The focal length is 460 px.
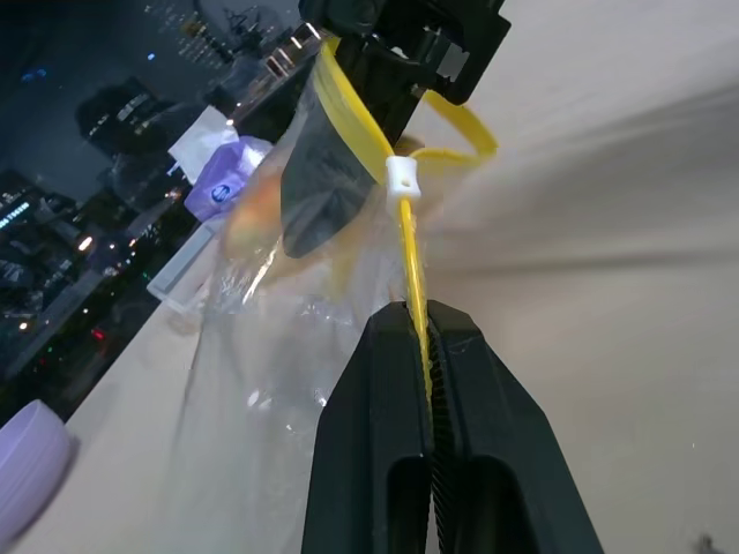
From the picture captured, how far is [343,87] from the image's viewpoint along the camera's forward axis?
0.122 m

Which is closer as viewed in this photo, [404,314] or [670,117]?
[404,314]

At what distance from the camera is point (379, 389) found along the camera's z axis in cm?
6.7

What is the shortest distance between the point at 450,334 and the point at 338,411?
23 mm

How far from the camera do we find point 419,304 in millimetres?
85

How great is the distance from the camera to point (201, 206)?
0.456 m

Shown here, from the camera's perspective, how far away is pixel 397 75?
6.01 inches

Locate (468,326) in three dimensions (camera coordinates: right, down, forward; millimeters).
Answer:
(18, 8, 79)

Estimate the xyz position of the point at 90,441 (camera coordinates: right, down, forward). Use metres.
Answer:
(-0.264, 0.154, 0.431)

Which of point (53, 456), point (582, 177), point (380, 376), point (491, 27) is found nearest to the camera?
point (380, 376)

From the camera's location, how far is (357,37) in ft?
0.476

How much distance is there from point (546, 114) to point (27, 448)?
1.556 ft

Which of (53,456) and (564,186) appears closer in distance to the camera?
(564,186)

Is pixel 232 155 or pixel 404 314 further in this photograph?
pixel 232 155

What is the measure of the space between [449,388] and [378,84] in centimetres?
12.2

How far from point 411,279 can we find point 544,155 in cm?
17.7

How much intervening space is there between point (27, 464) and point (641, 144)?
491 mm

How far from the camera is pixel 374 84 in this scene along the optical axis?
0.512 ft

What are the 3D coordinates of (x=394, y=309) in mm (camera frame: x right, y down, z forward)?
(5, 6, 87)

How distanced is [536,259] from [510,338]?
1.51 inches

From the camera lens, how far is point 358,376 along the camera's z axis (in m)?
0.072

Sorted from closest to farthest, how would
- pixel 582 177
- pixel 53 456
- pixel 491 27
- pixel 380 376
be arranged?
1. pixel 380 376
2. pixel 491 27
3. pixel 582 177
4. pixel 53 456

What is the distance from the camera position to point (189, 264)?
416mm
